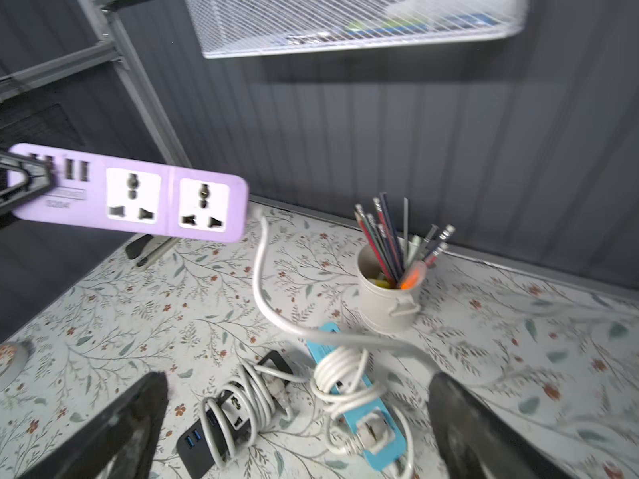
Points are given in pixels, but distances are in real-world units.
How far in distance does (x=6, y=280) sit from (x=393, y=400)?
831 mm

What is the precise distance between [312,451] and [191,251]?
470mm

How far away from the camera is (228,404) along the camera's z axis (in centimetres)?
34.1

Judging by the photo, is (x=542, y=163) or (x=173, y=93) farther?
(x=173, y=93)

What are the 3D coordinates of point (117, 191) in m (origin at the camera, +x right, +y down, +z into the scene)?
(-0.143, -0.032, 0.179)

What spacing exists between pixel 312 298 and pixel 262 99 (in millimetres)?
390

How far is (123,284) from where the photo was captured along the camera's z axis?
586 millimetres

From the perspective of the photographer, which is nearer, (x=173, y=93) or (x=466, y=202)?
(x=466, y=202)

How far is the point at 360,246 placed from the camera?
0.562 meters

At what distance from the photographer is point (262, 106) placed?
0.557 metres

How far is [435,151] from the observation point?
0.449 meters

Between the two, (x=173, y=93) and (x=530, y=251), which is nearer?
(x=530, y=251)

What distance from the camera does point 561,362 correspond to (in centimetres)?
38.1

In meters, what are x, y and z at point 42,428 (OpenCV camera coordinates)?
(-0.444, 0.284, 0.400)

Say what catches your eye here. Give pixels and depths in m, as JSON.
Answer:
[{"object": "purple power strip", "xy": [135, 195], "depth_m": 0.181}]

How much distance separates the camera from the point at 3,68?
47.3 centimetres

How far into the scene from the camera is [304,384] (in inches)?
15.69

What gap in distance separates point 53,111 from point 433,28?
76.5 centimetres
